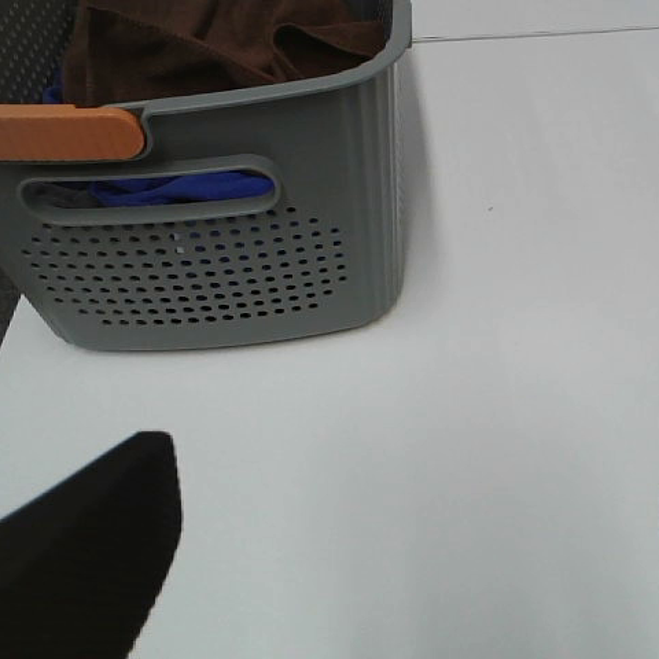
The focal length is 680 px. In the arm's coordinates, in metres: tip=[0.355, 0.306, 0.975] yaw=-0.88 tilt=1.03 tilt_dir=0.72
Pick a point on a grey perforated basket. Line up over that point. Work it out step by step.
Grey perforated basket: pixel (262, 260)
Spot straight below the gripper: below the image
Offset right in the image ≈ -0.093 m
Offset up in the image ≈ 0.198 m
Image right, in the arm's axes = (cos(yaw), sin(yaw)) = (cos(-0.88), sin(-0.88)) = (0.637, -0.771)
Image up, in the arm's axes = (-sin(yaw), cos(yaw)) = (0.771, 0.637)
Move = offset right × image right + offset up × image up = -0.093 × (0.637, -0.771) + 0.198 × (0.771, 0.637) = (0.093, 0.198) m
Target = tip + move = (0.355, 0.306) + (0.093, 0.198) = (0.448, 0.504) m
Distance to move = √(0.093² + 0.198²) = 0.219 m
Lined up to begin with (within 0.02 m)? 0.219 ≥ 0.02, so no
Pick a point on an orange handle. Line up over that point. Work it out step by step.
Orange handle: pixel (62, 133)
Spot straight below the gripper: below the image
Offset right in the image ≈ -0.154 m
Offset up in the image ≈ 0.182 m
Image right, in the arm's axes = (cos(yaw), sin(yaw)) = (cos(-0.88), sin(-0.88)) = (0.637, -0.771)
Image up, in the arm's axes = (-sin(yaw), cos(yaw)) = (0.771, 0.637)
Move = offset right × image right + offset up × image up = -0.154 × (0.637, -0.771) + 0.182 × (0.771, 0.637) = (0.042, 0.235) m
Target = tip + move = (0.355, 0.306) + (0.042, 0.235) = (0.397, 0.541) m
Distance to move = √(0.042² + 0.235²) = 0.239 m
Lined up to begin with (within 0.02 m)? 0.239 ≥ 0.02, so no
